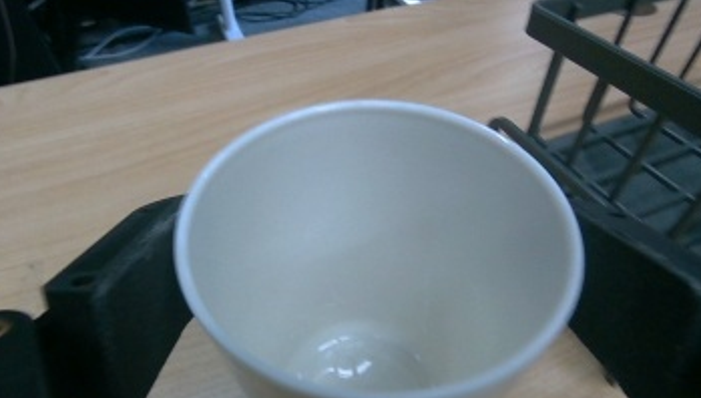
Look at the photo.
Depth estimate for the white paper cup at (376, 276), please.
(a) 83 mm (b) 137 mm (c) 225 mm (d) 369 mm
b
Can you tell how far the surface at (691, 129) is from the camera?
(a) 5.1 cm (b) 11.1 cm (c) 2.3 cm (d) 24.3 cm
b
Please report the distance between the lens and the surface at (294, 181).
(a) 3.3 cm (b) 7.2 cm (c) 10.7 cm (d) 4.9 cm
c
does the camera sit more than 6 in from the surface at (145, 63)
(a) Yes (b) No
a
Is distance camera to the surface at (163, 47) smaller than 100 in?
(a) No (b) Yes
b
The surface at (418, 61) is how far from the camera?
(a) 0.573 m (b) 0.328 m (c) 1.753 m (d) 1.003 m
b
